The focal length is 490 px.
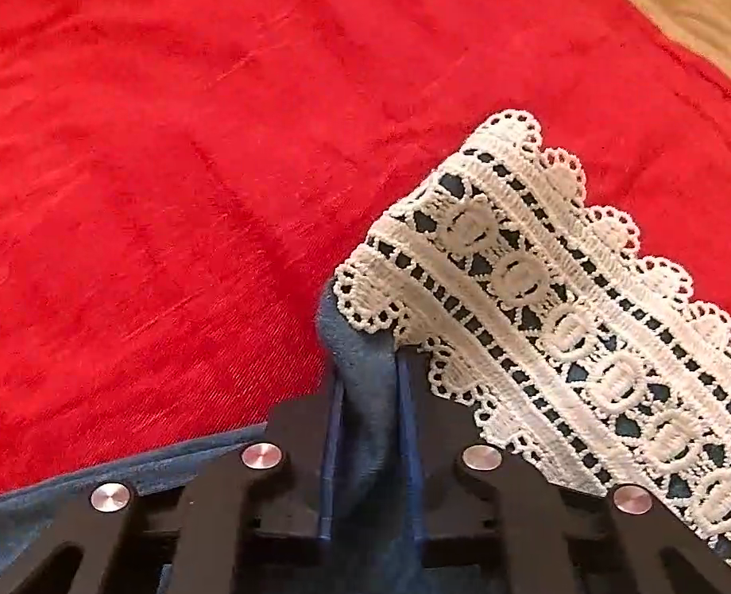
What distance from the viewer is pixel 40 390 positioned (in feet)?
0.37

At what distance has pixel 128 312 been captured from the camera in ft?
0.41

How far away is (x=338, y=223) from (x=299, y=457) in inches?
2.80

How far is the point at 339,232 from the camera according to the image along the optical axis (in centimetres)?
13.5

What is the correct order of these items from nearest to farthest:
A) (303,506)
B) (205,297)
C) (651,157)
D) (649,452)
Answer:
(303,506), (649,452), (205,297), (651,157)

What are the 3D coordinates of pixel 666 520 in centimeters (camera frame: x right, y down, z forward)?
(4.8, 3.7, 6.2)

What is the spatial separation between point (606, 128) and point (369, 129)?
0.277 ft

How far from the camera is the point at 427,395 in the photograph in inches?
3.92

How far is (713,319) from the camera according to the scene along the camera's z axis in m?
0.11

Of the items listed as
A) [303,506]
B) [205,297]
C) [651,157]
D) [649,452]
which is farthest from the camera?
[651,157]

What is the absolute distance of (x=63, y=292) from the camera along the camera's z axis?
12.4 cm

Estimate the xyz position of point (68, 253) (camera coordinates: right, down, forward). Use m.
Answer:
(-0.090, -0.011, 0.129)

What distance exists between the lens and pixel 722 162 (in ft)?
0.50

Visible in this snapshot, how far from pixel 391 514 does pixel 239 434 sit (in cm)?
4.0

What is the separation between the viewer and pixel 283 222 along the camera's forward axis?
0.14 meters

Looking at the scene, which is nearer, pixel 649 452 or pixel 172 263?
pixel 649 452

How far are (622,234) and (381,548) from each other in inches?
4.01

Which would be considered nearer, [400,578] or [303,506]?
[303,506]

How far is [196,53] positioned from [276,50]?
0.03m

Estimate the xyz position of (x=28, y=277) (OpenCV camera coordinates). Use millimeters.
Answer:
(-103, -3, 125)

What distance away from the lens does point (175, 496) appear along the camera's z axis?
0.08 m

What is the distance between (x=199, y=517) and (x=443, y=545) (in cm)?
3.7

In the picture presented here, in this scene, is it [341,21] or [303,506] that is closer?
[303,506]
